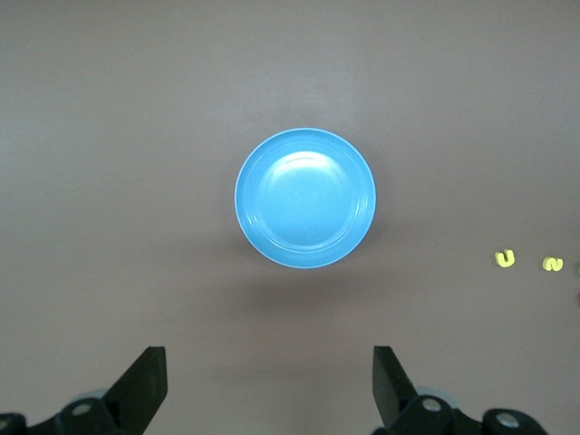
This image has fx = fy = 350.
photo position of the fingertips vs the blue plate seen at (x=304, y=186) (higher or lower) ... Lower.
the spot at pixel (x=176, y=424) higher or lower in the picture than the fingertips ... Lower.
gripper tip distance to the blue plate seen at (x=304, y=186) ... 36.2 centimeters.
